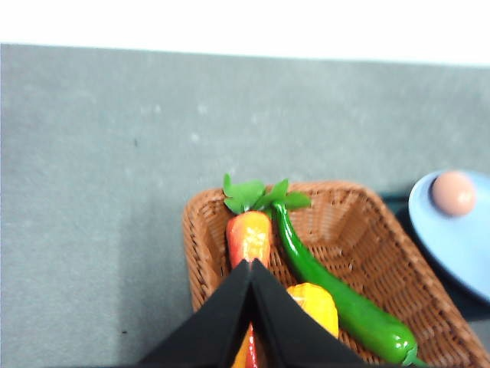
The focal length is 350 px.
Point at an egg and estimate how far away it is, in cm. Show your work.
Pixel: (453, 189)
Opposite edges: (454, 171), (454, 215)
Apparent size = 215 - 171 = 44 px
Real size: about 5.5 cm
Distance from the camera = focal length * real size / apparent size = 350 * 5.5 / 44 = 43.8 cm
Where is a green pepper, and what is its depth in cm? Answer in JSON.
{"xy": [383, 333], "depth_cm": 26.9}
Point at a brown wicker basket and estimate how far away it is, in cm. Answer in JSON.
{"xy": [349, 229], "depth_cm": 36.2}
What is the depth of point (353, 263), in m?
0.352
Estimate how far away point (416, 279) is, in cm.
29.5
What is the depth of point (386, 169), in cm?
49.9
